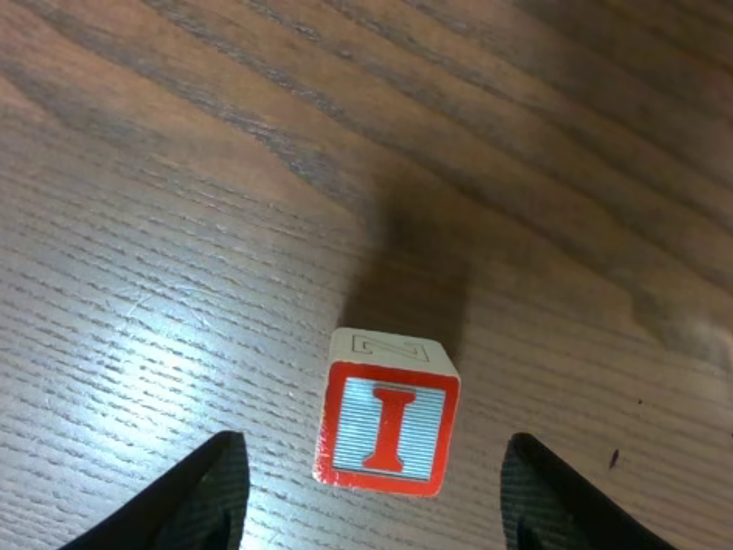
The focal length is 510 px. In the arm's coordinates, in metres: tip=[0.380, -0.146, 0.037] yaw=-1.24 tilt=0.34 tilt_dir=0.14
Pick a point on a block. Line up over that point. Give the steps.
Block: pixel (392, 390)
Where the gripper would land: (361, 423)
Error right in the picture: about 0.007 m
Error up in the picture: about 0.007 m
Picture right, in the arm's axes = (cos(yaw), sin(yaw)) = (cos(-1.24), sin(-1.24)) = (0.325, -0.946)
Picture up, in the arm's axes = (-sin(yaw), cos(yaw)) = (0.946, 0.325)
Move = error right * picture right + error up * picture up = 0.007 * (0.325, -0.946) + 0.007 * (0.946, 0.325) = (0.009, -0.004) m
Target = tip + move = (0.380, -0.146) + (0.009, -0.004) = (0.389, -0.150) m
Distance to move = sqrt(0.009^2 + (-0.004)^2) = 0.010 m
Lined up before the move (within 0.02 m)? 0.010 < 0.02, so yes
